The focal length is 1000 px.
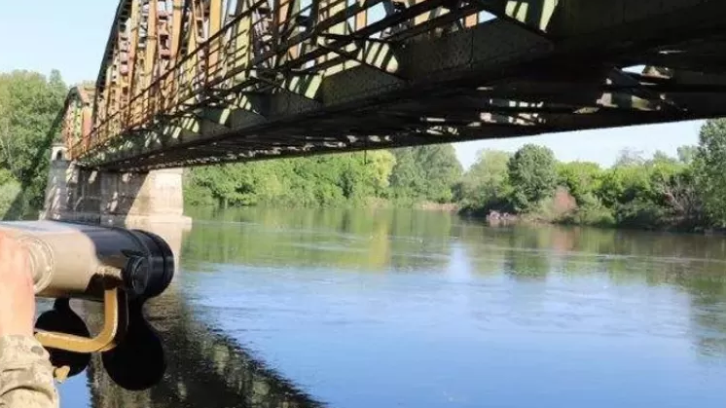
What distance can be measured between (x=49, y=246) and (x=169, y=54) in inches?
815

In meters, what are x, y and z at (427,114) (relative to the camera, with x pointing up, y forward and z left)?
(0.91, 10.29, -0.66)

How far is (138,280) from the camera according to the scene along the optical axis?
2.72 meters

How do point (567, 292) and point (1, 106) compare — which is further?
point (1, 106)

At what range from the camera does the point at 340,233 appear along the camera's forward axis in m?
54.6

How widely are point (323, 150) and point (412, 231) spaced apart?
4638 centimetres

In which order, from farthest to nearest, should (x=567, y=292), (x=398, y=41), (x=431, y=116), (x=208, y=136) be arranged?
1. (x=567, y=292)
2. (x=208, y=136)
3. (x=431, y=116)
4. (x=398, y=41)

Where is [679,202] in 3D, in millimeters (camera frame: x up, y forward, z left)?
(138, 77412, -24027)

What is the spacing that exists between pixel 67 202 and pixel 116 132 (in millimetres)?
16062

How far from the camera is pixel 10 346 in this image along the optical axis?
2002 mm

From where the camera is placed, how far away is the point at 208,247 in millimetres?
37293

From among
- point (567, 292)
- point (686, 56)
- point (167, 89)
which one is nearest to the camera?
point (686, 56)

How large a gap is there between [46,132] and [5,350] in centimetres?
6924

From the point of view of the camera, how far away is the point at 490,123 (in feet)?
36.1

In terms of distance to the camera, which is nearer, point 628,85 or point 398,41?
point 628,85

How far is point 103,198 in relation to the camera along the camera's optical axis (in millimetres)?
44901

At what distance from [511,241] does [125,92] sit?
2780 centimetres

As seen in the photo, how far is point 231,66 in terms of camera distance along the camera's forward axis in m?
13.4

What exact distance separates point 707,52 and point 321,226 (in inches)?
2222

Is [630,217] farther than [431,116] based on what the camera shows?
Yes

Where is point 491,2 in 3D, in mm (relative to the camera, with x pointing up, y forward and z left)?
(1276, 6418, -814)

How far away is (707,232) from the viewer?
2898 inches

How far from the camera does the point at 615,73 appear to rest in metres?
7.20
